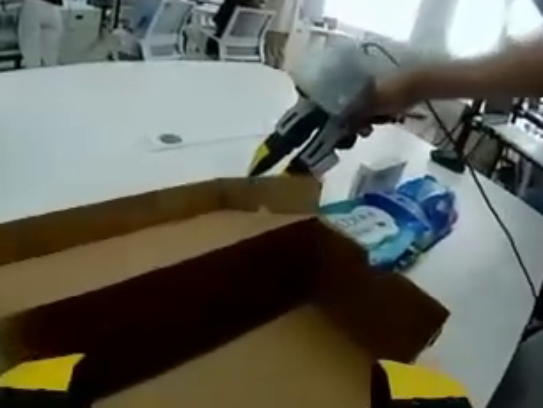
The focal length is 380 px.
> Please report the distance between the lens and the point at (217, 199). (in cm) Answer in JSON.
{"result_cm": 45.2}
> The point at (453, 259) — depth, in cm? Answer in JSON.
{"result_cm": 50.2}
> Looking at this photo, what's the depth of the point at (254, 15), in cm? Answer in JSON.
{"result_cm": 291.9}
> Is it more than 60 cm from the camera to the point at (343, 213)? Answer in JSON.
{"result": false}
